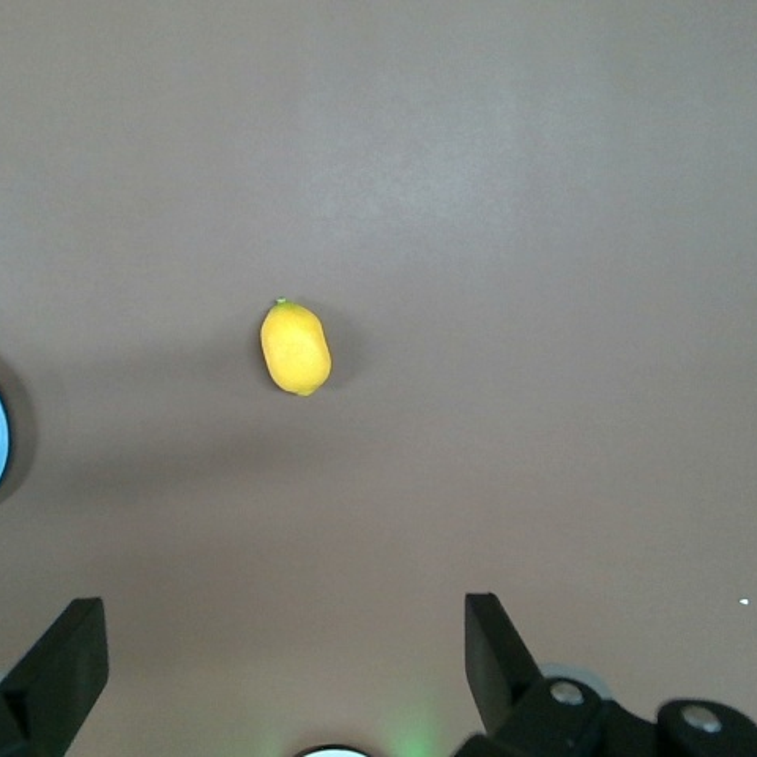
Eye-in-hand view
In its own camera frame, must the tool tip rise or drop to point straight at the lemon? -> up
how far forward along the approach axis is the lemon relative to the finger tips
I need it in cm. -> 39.3
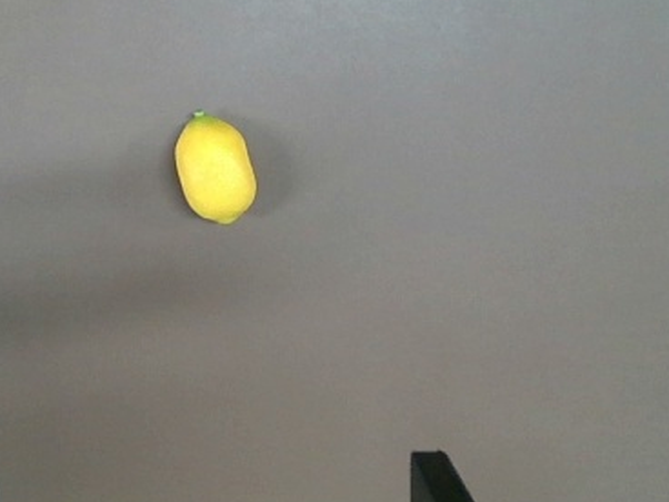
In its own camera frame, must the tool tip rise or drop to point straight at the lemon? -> up
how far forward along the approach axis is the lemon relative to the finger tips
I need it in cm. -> 39.2
